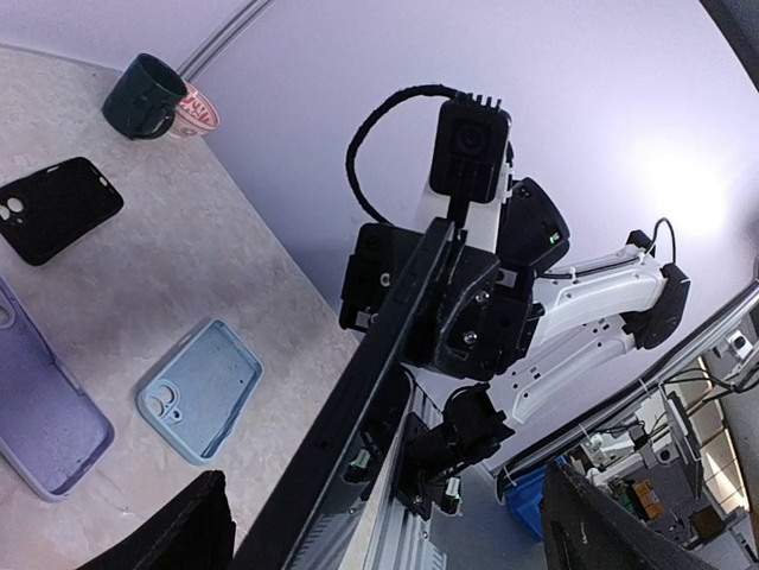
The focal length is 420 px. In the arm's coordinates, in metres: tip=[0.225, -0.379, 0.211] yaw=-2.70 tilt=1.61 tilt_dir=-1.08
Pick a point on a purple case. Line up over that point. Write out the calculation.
Purple case: pixel (56, 434)
Spot straight below the gripper: below the picture
Offset right in the picture ≈ -0.075 m
Offset up in the picture ≈ 0.074 m
Picture right, in the arm's axes = (cos(yaw), sin(yaw)) = (cos(-2.70), sin(-2.70)) = (-0.904, -0.427)
Picture up, in the arm's axes = (-sin(yaw), cos(yaw)) = (0.427, -0.904)
Move = offset right * picture right + offset up * picture up = -0.075 * (-0.904, -0.427) + 0.074 * (0.427, -0.904) = (0.099, -0.035) m
New position = tip + move = (0.225, -0.379) + (0.099, -0.035) = (0.324, -0.414) m
Distance to move = sqrt(0.099^2 + (-0.035)^2) = 0.105 m
Already lined up (within 0.02 m)? 0.105 >= 0.02, so no
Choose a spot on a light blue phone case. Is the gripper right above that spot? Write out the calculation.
Light blue phone case: pixel (193, 403)
Spot straight below the gripper: below the picture
Offset right in the picture ≈ -0.006 m
Offset up in the picture ≈ 0.184 m
Picture right, in the arm's axes = (cos(yaw), sin(yaw)) = (cos(-2.70), sin(-2.70)) = (-0.904, -0.427)
Picture up, in the arm's axes = (-sin(yaw), cos(yaw)) = (0.427, -0.904)
Move = offset right * picture right + offset up * picture up = -0.006 * (-0.904, -0.427) + 0.184 * (0.427, -0.904) = (0.084, -0.164) m
New position = tip + move = (0.225, -0.379) + (0.084, -0.164) = (0.309, -0.543) m
Distance to move = sqrt(0.084^2 + (-0.164)^2) = 0.184 m
Lined up (within 0.02 m)? 0.184 >= 0.02, so no
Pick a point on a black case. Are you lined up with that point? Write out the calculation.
Black case: pixel (67, 198)
Spot straight below the gripper: below the picture
Offset right in the picture ≈ -0.218 m
Offset up in the picture ≈ 0.241 m
Picture right, in the arm's axes = (cos(yaw), sin(yaw)) = (cos(-2.70), sin(-2.70)) = (-0.904, -0.427)
Picture up, in the arm's axes = (-sin(yaw), cos(yaw)) = (0.427, -0.904)
Move = offset right * picture right + offset up * picture up = -0.218 * (-0.904, -0.427) + 0.241 * (0.427, -0.904) = (0.300, -0.125) m
New position = tip + move = (0.225, -0.379) + (0.300, -0.125) = (0.525, -0.504) m
Distance to move = sqrt(0.300^2 + (-0.125)^2) = 0.325 m
Lined up (within 0.02 m)? 0.325 >= 0.02, so no
